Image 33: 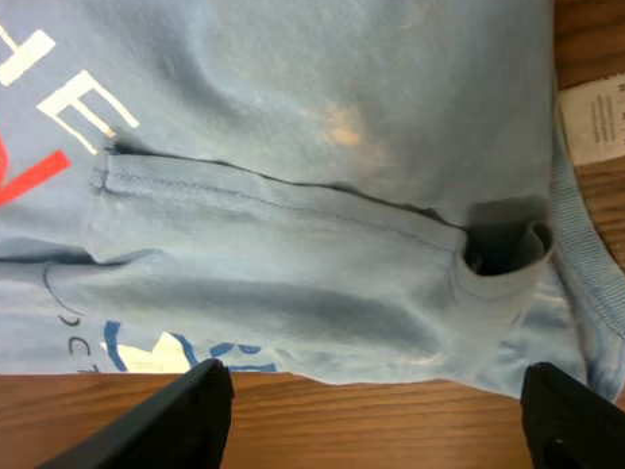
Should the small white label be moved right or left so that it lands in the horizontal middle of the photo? left
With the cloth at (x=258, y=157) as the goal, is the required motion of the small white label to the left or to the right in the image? left
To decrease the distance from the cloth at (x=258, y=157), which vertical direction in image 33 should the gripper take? up
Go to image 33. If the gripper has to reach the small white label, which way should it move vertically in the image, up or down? up
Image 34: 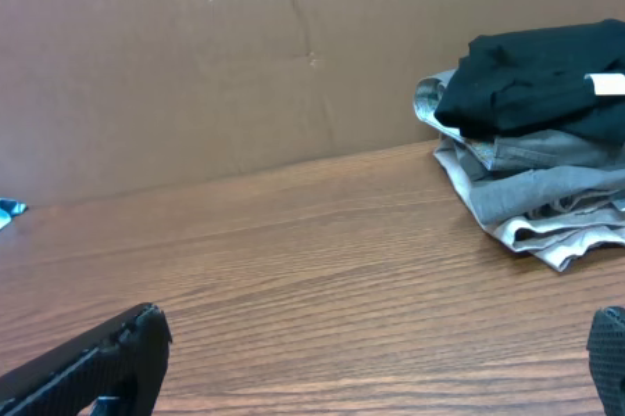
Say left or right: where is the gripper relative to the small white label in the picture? left
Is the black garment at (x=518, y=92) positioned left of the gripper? no
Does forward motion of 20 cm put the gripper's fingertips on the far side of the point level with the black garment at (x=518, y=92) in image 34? no
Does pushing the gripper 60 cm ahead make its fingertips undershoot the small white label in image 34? no
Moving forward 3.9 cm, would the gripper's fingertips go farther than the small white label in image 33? no
